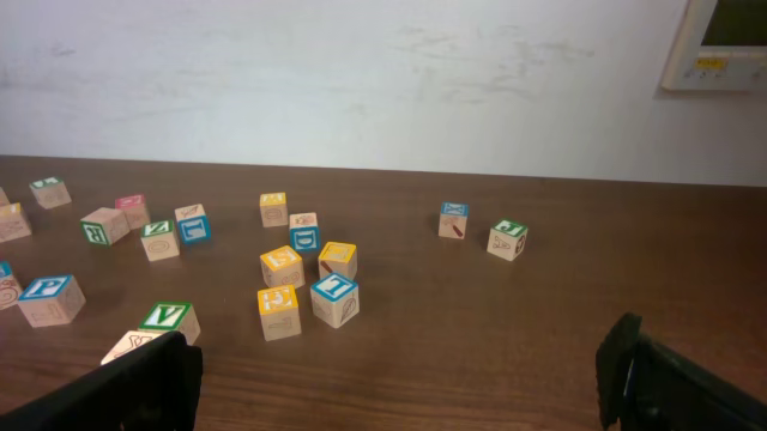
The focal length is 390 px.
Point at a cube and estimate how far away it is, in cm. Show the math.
Location: (52, 301)
Opposite edges: (48, 276), (54, 325)
Apparent size = sqrt((54 - 48)**2 + (325 - 276)**2) = 49 px
True size ~ 4.3 cm
Depth = focal length * true size / apparent size = 390 * 4.3 / 49 = 34.2 cm
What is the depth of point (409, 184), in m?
0.589
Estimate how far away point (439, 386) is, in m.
0.285
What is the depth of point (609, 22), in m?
0.502
